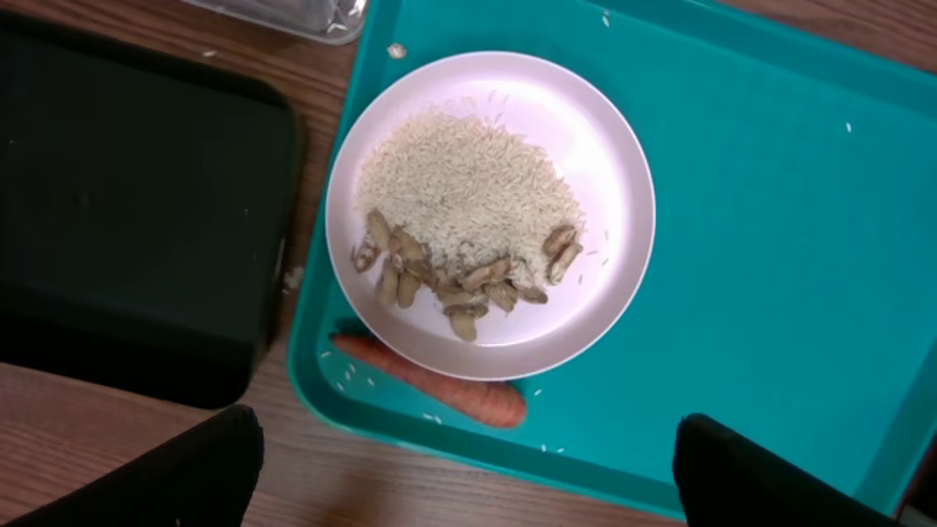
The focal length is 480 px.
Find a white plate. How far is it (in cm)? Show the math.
Position in the image: (489, 82)
Edge pixels: (327, 216), (653, 216)
Apparent size = 653 - 327 = 326 px
Real size ≈ 18.9 cm
Depth = focal length * real size / apparent size = 480 * 18.9 / 326 = 27.8 cm
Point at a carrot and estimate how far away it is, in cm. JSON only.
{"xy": [489, 401], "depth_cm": 29.1}
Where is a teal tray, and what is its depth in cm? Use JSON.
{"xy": [772, 335], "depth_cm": 30.6}
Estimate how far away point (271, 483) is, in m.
0.328
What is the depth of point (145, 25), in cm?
26.7
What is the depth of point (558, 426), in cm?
31.8
